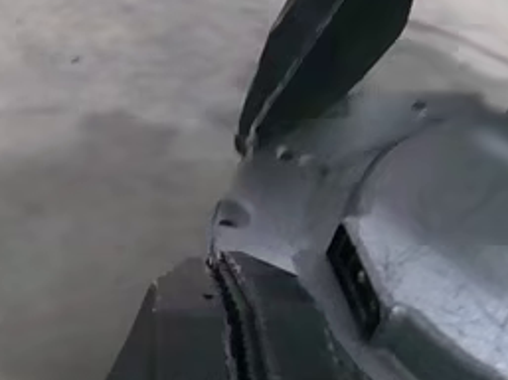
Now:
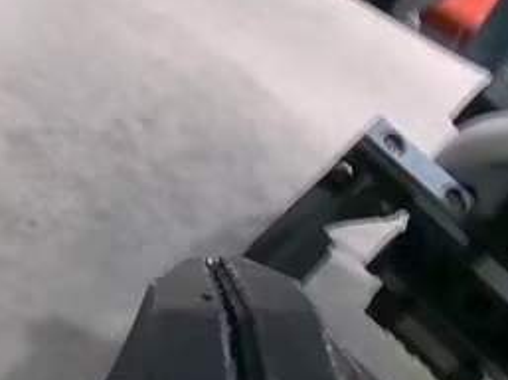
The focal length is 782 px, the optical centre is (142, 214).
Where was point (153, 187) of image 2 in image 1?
[214, 2]
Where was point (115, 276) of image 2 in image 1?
[196, 107]
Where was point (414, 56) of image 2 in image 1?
out of view
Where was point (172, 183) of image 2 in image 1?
out of view
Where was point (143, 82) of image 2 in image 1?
out of view
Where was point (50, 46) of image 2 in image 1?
out of view
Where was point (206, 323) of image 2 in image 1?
on the gripper
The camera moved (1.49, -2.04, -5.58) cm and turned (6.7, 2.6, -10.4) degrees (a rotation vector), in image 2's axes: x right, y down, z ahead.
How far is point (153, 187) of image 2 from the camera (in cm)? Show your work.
Match in image 1: (214, 2)
Lens distortion: small
Corrected for the turn = (214, 2) rotated by (-6.7, -2.6, 10.4) degrees = (205, 110)
Disparity in y = 110 - 187 = -77 px
Pixels from centre = 110 - 214 = -104 px
Depth = (focal length · move down - pixels from centre · move ahead) / disparity = (782 · (-2.04) - (-104) · (-5.58)) / (-77) = (-1595.28 - 580.32) / (-77) = -2175.6 / (-77) = 28.3 cm
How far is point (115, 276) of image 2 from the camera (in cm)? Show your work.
Match in image 1: (196, 107)
Lens distortion: small
Corrected for the turn = (196, 107) rotated by (-6.7, -2.6, 10.4) degrees = (170, 207)
Disparity in y = 207 - 276 = -69 px
Pixels from centre = 207 - 214 = -7 px
Depth = (focal length · move down - pixels from centre · move ahead) / disparity = (782 · (-2.04) - (-7) · (-5.58)) / (-69) = (-1595.28 - 39.06) / (-69) = -1634.34 / (-69) = 23.7 cm
